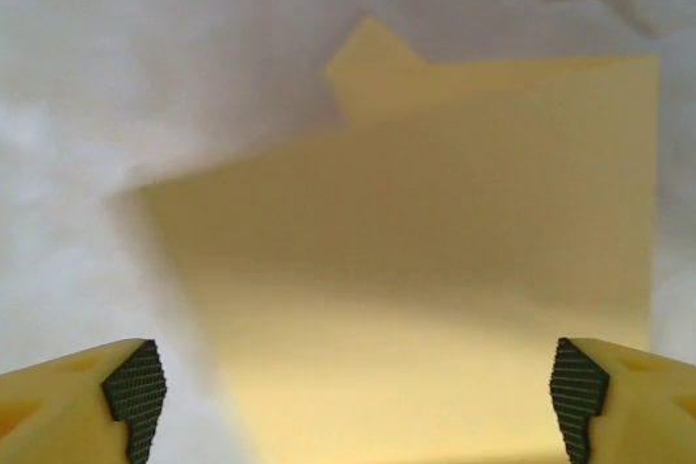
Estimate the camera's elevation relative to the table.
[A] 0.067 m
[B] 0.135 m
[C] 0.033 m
[B] 0.135 m
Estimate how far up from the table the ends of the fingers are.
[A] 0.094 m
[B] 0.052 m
[B] 0.052 m
